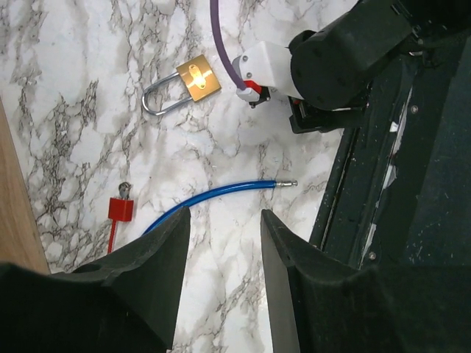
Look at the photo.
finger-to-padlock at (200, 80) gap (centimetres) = 32
